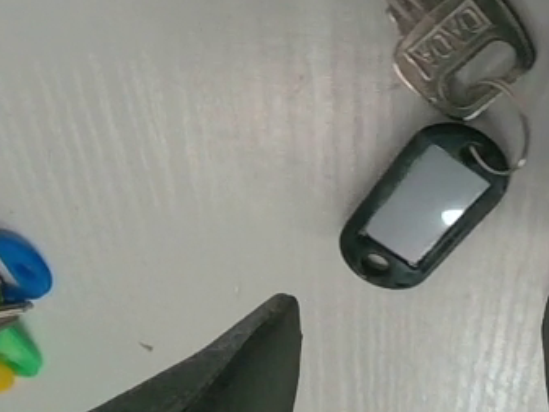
The distance between the lens and the small black tag at (424, 206) is fourteen centimetres.
The surface at (189, 267) lies at roughly nineteen centimetres from the camera.
In this image, the depth of the surface at (227, 246) is roughly eighteen centimetres.
Going straight from the small black tag at (424, 206) to the surface at (227, 246) covers six centimetres.
The camera sees the surface at (287, 153) at a depth of sixteen centimetres.
As the crow flies, the surface at (396, 308) to the surface at (287, 153) is five centimetres.
